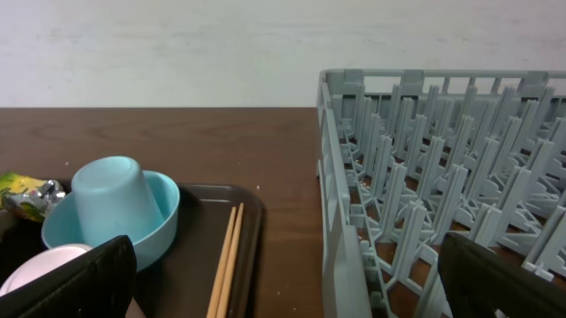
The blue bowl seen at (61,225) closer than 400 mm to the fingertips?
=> yes
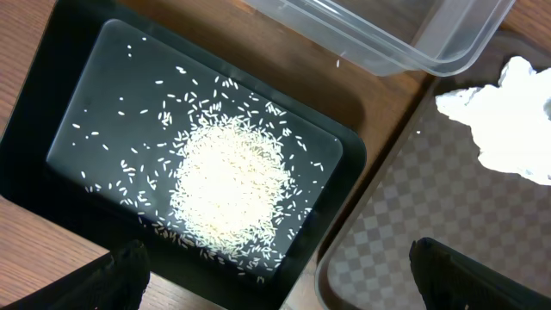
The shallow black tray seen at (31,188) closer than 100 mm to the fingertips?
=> no
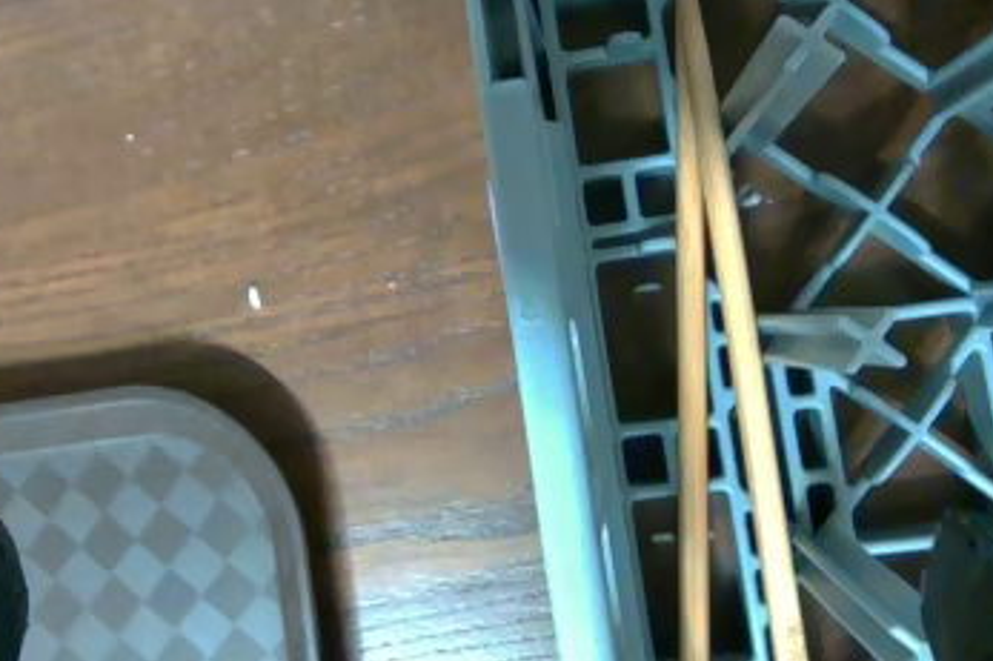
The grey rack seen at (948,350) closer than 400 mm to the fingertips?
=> yes
